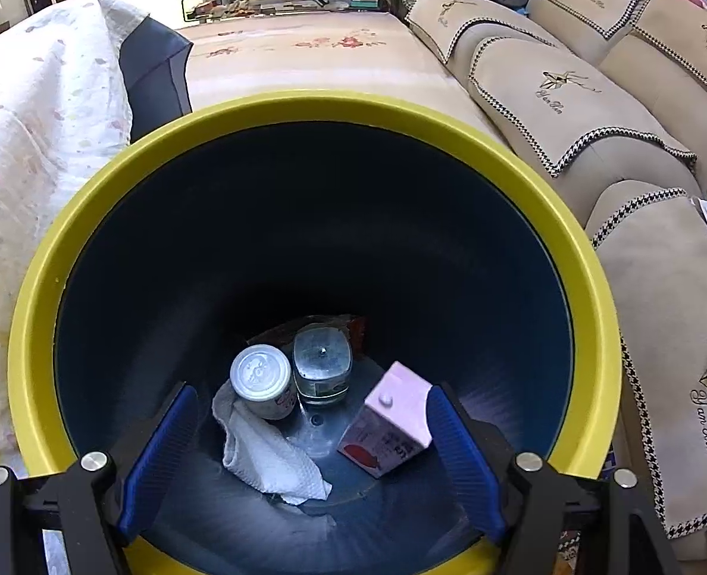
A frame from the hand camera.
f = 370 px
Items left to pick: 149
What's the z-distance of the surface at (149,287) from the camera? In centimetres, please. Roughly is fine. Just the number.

17

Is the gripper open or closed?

The gripper is open, with its two fingers spread apart.

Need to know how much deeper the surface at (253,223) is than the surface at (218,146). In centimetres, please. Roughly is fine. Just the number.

4

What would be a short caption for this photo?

Gripper above a bin holding a few items

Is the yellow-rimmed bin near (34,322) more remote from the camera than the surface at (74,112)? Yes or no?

No

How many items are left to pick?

There are 149 items left to pick.

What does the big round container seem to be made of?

It seems to be made of plastic.

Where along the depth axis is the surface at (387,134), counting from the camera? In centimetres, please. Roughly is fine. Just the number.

18

